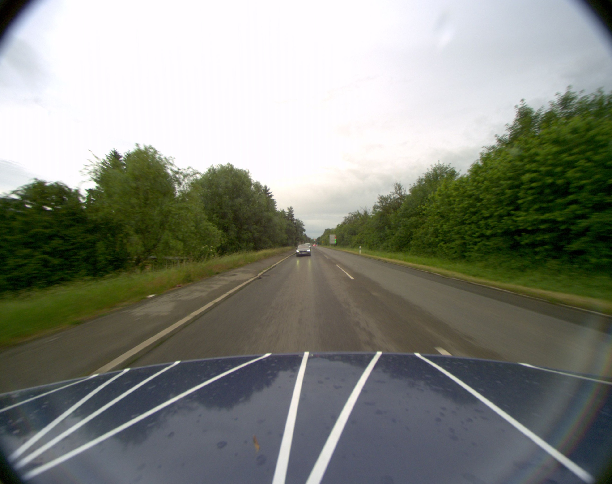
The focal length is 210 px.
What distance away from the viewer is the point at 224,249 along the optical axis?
2651cm

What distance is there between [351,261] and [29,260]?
692 inches

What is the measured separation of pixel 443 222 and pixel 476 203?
440 cm

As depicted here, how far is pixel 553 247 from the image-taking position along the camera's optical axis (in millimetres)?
9430

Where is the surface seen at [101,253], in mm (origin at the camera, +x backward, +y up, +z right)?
(-10187, -445, -9730)

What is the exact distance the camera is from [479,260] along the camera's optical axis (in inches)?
484

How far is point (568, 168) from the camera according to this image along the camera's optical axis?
9092 millimetres

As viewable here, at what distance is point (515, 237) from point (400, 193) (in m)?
20.2

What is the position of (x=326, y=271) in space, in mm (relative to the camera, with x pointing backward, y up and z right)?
(-12189, -1539, 1094)

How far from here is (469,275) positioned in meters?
10.7

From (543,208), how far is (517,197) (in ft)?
4.90

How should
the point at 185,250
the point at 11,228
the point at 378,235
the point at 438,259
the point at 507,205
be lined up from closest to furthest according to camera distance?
the point at 11,228 < the point at 507,205 < the point at 185,250 < the point at 438,259 < the point at 378,235

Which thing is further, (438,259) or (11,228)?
(438,259)

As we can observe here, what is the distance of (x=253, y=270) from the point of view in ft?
42.8

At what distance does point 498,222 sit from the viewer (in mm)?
11290

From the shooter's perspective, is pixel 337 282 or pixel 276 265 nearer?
pixel 337 282

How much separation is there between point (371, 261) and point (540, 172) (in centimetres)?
1171

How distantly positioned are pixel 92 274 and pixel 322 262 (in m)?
13.5

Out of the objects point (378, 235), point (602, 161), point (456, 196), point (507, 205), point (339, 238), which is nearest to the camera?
point (602, 161)

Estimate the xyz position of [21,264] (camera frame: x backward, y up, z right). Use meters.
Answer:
(-7.96, -0.74, -10.57)

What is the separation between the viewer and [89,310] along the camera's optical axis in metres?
5.13

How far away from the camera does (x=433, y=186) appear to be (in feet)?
80.6

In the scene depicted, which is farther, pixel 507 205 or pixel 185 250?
pixel 185 250
